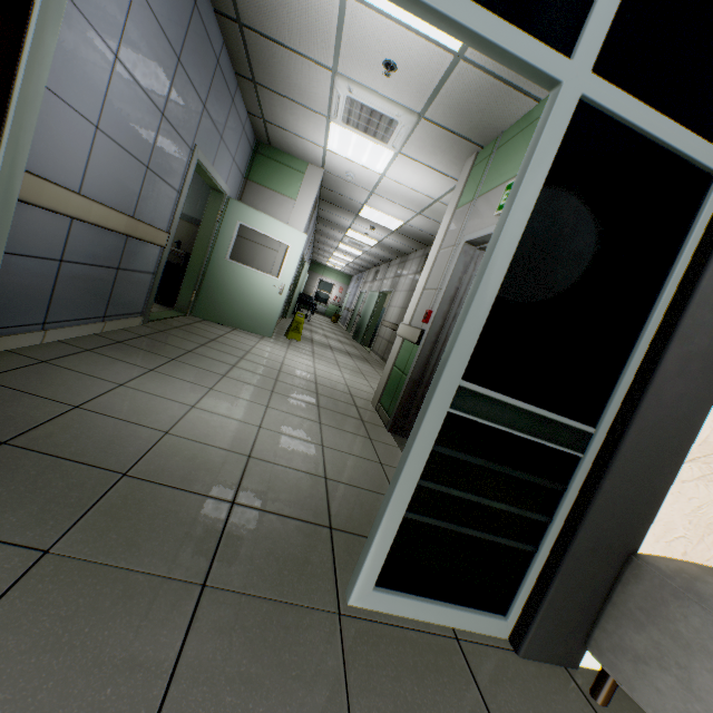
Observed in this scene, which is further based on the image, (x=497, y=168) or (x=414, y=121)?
(x=414, y=121)

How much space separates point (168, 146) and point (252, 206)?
122 inches

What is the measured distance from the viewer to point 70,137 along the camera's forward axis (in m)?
2.31

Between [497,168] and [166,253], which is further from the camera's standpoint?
[166,253]

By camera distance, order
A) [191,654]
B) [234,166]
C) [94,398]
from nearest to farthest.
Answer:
[191,654] < [94,398] < [234,166]

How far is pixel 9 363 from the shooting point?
221 centimetres

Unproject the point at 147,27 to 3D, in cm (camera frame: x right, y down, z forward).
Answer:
(-155, -245, 265)

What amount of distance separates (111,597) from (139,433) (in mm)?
1075

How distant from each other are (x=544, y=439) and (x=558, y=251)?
0.71 meters

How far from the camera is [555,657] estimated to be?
57.8 inches

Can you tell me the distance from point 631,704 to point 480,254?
128 inches

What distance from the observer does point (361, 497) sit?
7.30 feet

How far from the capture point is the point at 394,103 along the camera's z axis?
3822 millimetres

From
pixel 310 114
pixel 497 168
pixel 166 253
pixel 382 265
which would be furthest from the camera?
pixel 382 265

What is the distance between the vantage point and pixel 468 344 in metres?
1.26

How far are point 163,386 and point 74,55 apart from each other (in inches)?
83.8

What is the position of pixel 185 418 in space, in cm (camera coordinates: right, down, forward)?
(-114, 41, 238)

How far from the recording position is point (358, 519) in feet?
6.47

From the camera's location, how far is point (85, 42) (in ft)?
7.11

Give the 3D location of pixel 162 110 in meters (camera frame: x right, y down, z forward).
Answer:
(-1.75, -2.21, 3.21)

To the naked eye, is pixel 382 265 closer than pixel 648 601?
No

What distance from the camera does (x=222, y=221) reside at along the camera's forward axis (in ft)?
19.0

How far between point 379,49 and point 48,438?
3.81 m
